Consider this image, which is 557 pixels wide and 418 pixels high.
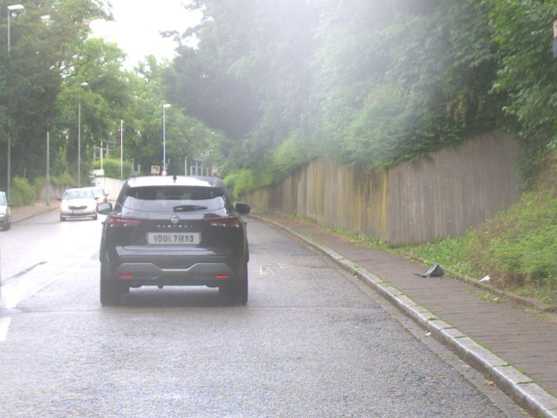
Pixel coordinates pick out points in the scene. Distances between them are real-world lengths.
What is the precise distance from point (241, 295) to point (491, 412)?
930cm

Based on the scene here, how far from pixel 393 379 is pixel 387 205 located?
93.7 feet

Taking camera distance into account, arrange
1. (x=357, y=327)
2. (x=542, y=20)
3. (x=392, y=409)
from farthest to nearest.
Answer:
(x=542, y=20) → (x=357, y=327) → (x=392, y=409)

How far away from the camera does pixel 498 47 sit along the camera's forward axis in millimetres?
32305

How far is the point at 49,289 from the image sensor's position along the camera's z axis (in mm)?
25356

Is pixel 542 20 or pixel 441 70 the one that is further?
pixel 441 70

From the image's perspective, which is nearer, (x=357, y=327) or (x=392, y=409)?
(x=392, y=409)

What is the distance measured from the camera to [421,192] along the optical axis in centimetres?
3785

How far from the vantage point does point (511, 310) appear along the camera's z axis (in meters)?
19.5

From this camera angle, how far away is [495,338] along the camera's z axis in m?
16.2

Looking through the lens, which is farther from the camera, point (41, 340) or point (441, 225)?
point (441, 225)

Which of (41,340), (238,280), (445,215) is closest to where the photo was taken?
(41,340)

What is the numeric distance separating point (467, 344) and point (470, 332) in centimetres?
101

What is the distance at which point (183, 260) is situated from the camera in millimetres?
20757

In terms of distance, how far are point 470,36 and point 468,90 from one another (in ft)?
15.5

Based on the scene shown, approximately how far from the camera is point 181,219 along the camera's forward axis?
20799mm

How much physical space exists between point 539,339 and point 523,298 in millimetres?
4664

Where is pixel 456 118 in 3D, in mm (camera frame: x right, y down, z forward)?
(3835, -1934, 38132)

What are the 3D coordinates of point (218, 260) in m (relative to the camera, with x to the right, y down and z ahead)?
(-0.70, 0.60, 20.80)

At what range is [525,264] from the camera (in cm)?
2167

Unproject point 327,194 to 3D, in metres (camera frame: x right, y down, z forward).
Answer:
(1.82, -0.55, 65.71)

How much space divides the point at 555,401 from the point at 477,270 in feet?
46.0

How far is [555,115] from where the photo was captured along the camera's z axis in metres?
30.2
